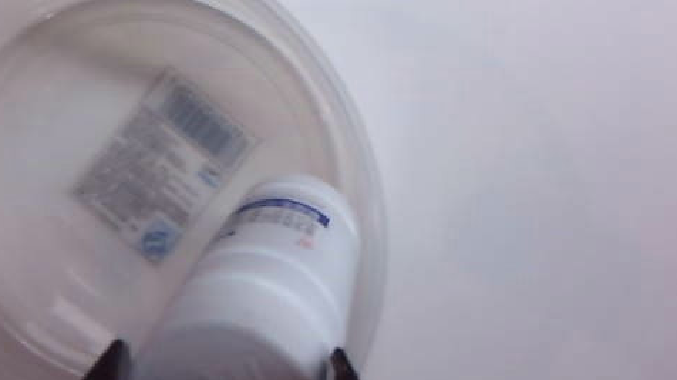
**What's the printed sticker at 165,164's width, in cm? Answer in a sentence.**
From the image, the width of the printed sticker at 165,164 is estimated at 5.7 centimetres.

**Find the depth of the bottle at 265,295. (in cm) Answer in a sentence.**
The camera sees the bottle at 265,295 at a depth of 10.8 centimetres.

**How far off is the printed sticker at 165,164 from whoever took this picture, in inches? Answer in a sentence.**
In this image, the depth of the printed sticker at 165,164 is roughly 9.1 inches.

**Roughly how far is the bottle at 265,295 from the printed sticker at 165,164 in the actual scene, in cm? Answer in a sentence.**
Taking depth into account, the bottle at 265,295 and the printed sticker at 165,164 are 13.0 centimetres apart.

